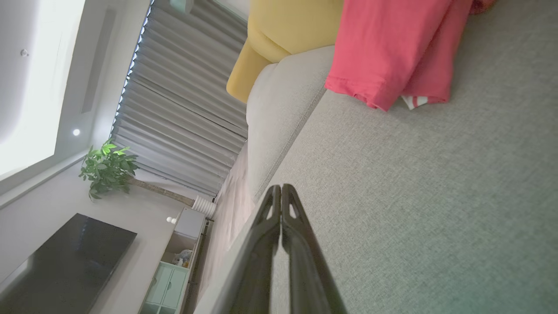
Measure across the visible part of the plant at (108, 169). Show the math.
Physical size ≈ 67.1 cm
Opposite edges: (89, 180), (136, 156)
Size in pixels = √((136 − 89)² + (180 − 156)²) = 53 px
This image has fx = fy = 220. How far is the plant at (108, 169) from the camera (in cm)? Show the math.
Distance = focal length × physical size ÷ size in pixels = 220 × 67.1 ÷ 53 = 278.5 cm
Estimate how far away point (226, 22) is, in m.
3.00
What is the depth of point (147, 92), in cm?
326.9
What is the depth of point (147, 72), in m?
3.15
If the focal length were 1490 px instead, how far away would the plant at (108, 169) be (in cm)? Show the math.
Distance = focal length × physical size ÷ size in pixels = 1490 × 67.1 ÷ 53 = 1886.4 cm
